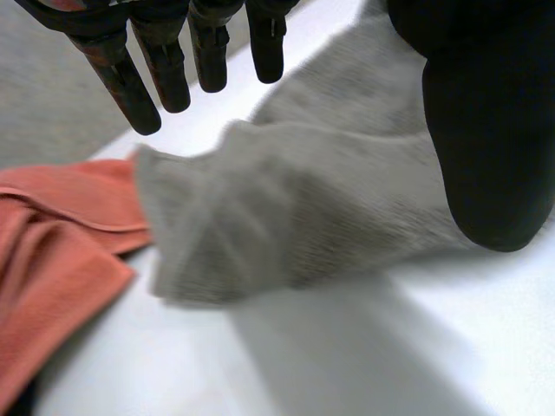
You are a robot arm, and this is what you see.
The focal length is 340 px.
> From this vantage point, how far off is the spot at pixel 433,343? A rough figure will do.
Roughly 17 centimeters from the viewpoint.
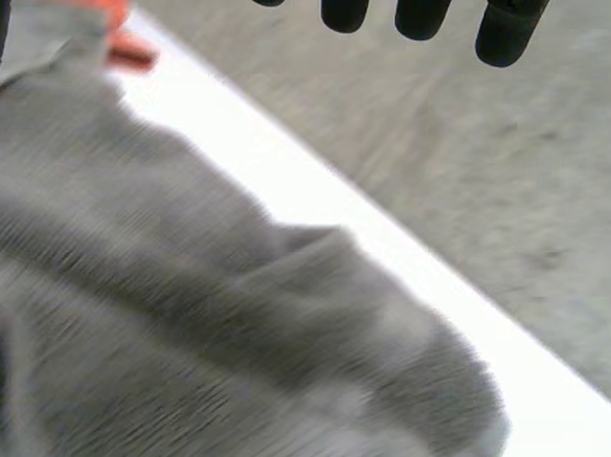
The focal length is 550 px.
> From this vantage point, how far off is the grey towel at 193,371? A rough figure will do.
Roughly 20 centimeters from the viewpoint.
